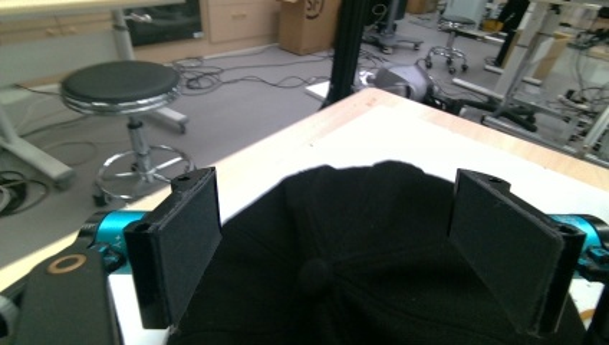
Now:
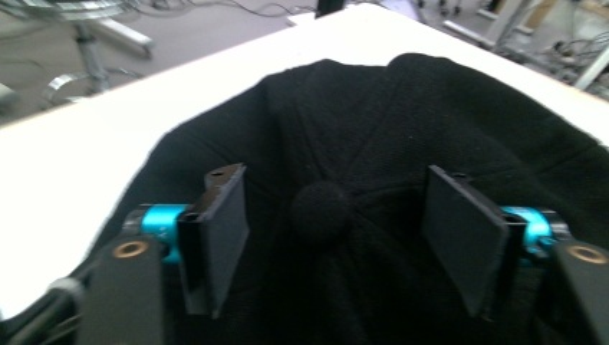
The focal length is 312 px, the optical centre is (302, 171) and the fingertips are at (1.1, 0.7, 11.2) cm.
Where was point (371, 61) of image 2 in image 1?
[364, 159]
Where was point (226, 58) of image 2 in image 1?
[254, 152]
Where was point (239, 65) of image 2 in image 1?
[264, 158]
